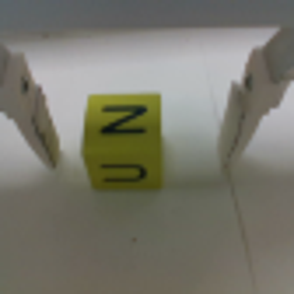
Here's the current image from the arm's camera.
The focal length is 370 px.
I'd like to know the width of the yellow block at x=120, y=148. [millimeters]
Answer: 32 millimeters
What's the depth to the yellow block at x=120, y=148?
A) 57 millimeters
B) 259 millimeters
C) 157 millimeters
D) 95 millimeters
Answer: C) 157 millimeters
